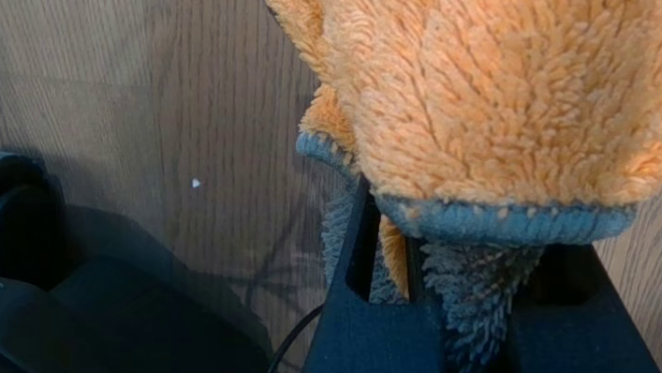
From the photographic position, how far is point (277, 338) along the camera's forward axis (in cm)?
58.0

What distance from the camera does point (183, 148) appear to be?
0.496m

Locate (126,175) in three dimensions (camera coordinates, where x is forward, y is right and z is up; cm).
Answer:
(52.0, -16.5, 1.0)

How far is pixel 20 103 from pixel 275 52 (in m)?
0.216

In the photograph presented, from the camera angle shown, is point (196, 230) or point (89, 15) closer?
point (89, 15)

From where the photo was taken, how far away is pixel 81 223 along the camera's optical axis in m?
0.554

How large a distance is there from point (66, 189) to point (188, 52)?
174mm

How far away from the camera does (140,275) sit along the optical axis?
0.540 meters

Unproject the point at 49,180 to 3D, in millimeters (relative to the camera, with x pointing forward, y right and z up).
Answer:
(536, -233, 6)

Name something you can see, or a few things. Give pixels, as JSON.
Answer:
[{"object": "cloth", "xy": [512, 5]}]

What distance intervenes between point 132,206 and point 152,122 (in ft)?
0.278

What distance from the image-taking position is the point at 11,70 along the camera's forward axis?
0.489m

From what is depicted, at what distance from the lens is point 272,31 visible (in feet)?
1.423

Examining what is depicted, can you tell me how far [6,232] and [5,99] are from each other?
10.7cm

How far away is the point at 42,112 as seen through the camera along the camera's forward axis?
504 mm

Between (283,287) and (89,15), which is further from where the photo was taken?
(283,287)

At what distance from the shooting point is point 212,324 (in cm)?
55.6
